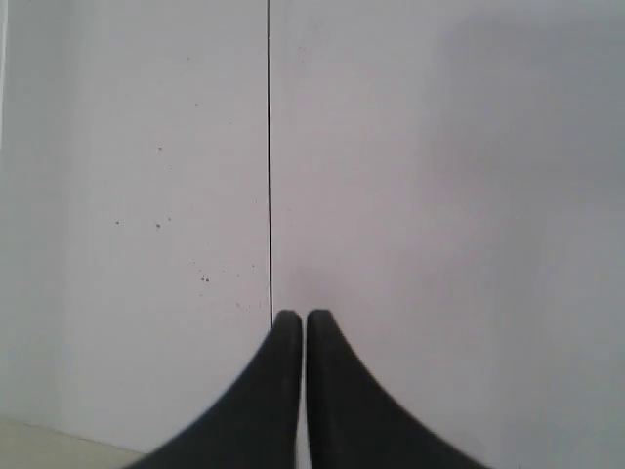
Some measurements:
Prompt: What's the additional depth of the point at (373, 331) compared with the point at (337, 407)? Answer in a sentence.
Response: The point at (373, 331) is more remote from the camera than the point at (337, 407) by 63.4 centimeters.

Prompt: What's the additional depth of the point at (55, 207) compared with the point at (511, 144)? Answer in a sentence.
Response: The point at (55, 207) is more remote from the camera than the point at (511, 144) by 28.7 centimeters.

Prompt: What distance separates the point at (320, 296) from the camera? Answer in a sentence.
Response: The distance from the camera to the point at (320, 296) is 73.9 centimeters.

